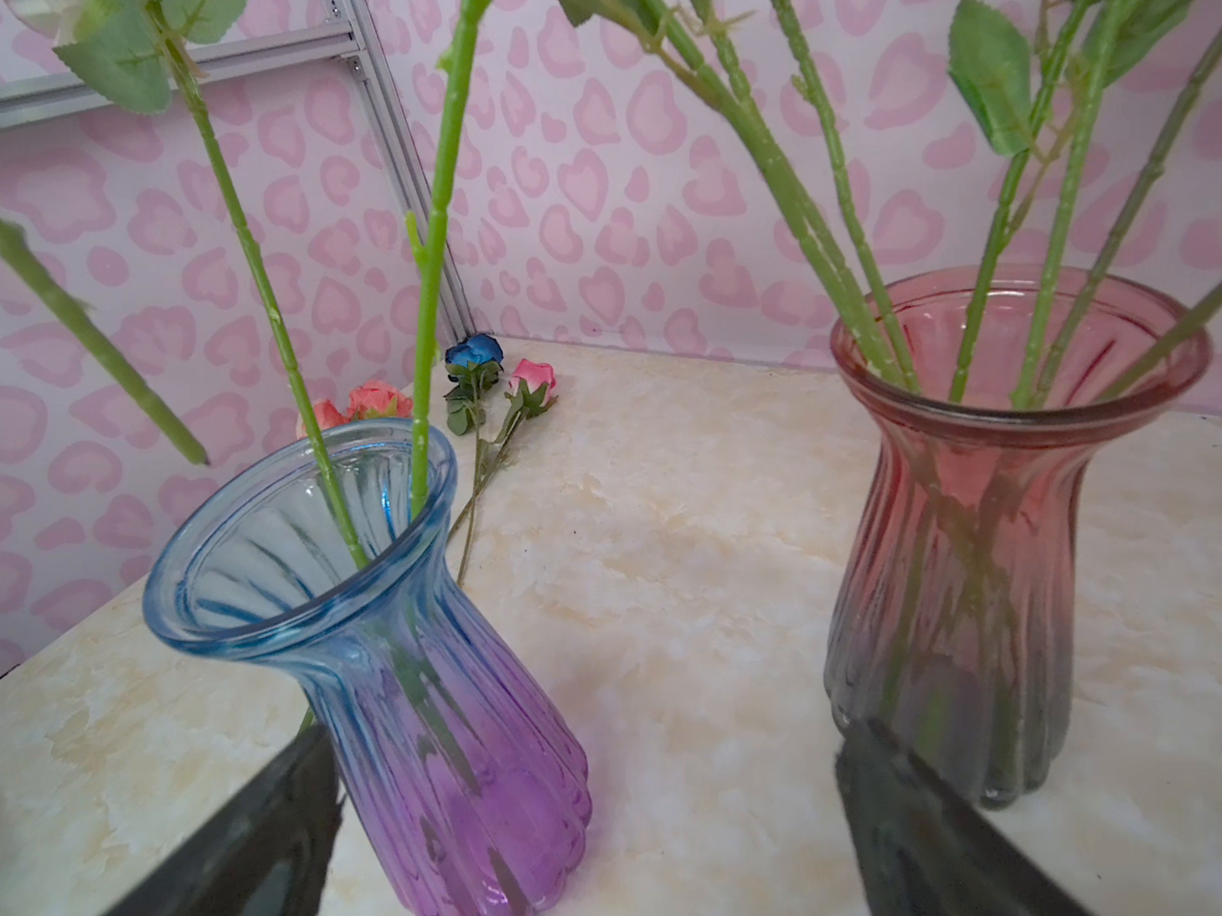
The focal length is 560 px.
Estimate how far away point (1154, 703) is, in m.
0.283
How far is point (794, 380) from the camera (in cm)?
58.4
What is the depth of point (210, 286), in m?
0.660
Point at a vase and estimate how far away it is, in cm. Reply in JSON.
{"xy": [461, 753], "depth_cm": 21.5}
